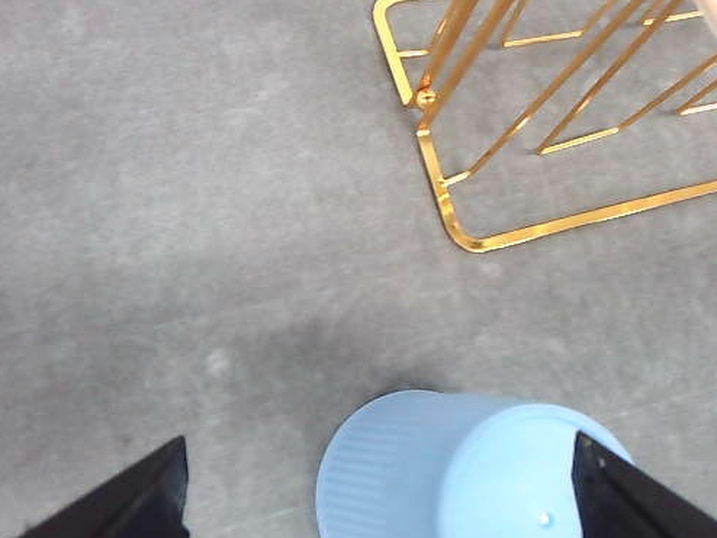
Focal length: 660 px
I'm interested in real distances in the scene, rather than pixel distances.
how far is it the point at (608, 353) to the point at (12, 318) 24.9 cm
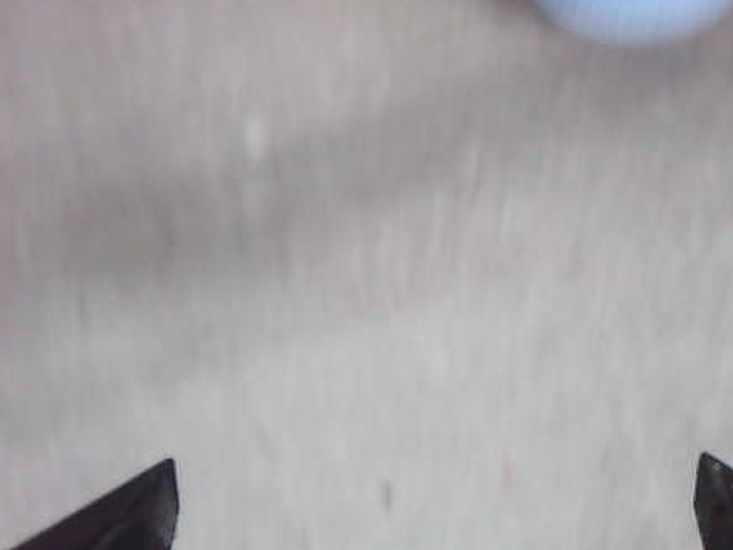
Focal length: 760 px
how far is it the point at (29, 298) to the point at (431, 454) 14.9 cm
